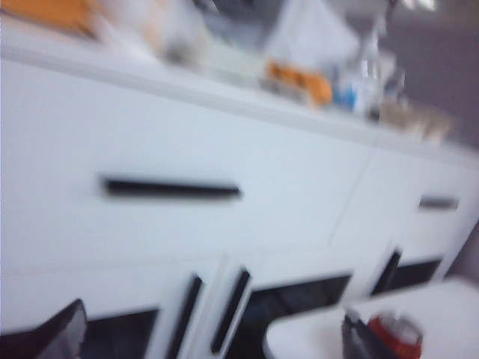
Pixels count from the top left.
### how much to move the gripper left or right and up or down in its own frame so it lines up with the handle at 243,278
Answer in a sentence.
It's 0.003 metres right and 0.269 metres down in the gripper's frame.

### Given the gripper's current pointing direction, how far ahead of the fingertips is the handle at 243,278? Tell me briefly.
About 0.283 metres along the axis.

